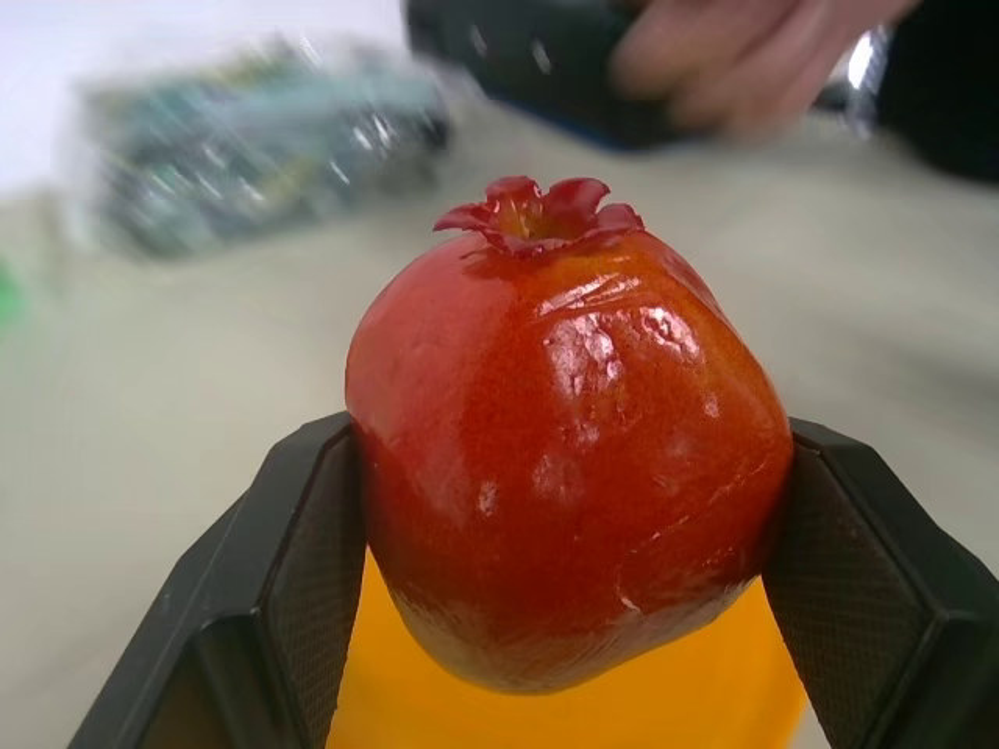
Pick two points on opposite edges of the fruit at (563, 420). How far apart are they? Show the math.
Actual size ≈ 5.5 cm
Endpoints: (367, 519), (737, 334)
Size in the image = √((737 - 367)² + (519 - 334)²) = 414 px
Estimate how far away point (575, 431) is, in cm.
7.1
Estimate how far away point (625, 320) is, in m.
0.074
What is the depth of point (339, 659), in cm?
7.7
